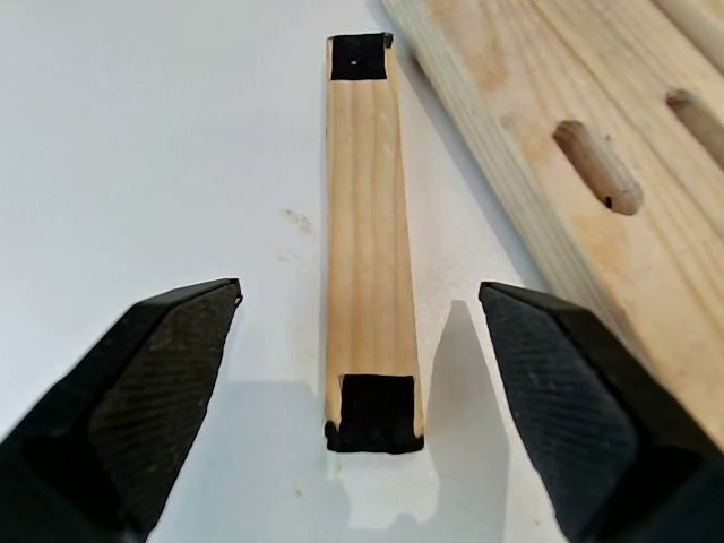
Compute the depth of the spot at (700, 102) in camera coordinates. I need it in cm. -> About 10.2 cm from the camera.
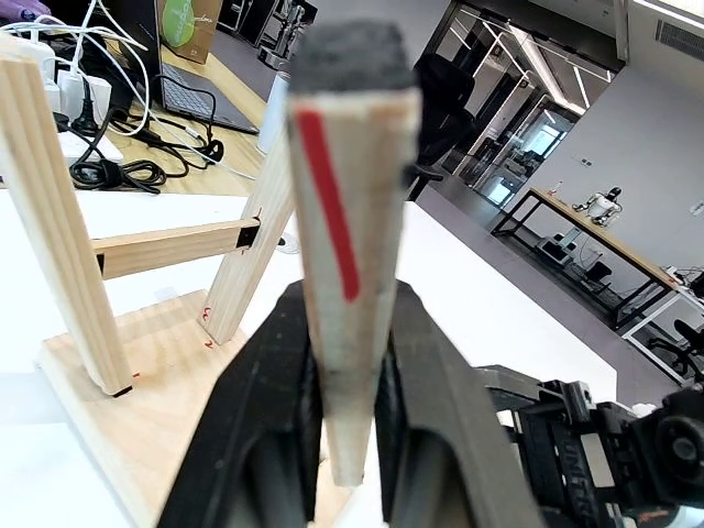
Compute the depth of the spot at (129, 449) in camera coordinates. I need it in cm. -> About 21.3 cm from the camera.
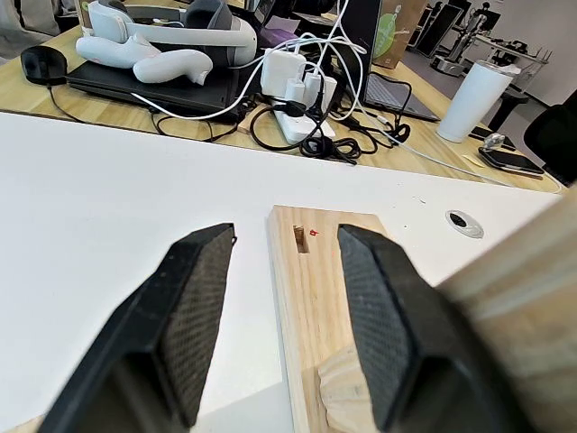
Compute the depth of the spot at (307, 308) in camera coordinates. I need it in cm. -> About 22.2 cm from the camera.
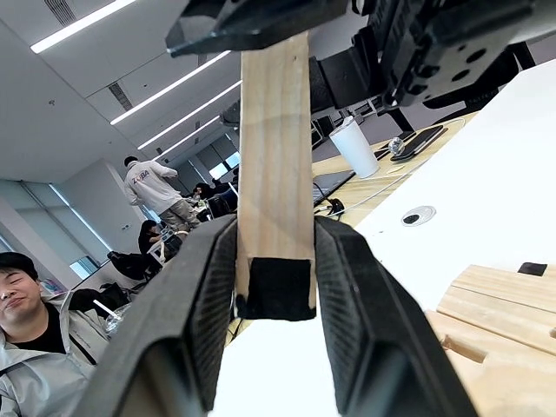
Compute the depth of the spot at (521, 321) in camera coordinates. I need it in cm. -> About 21.4 cm from the camera.
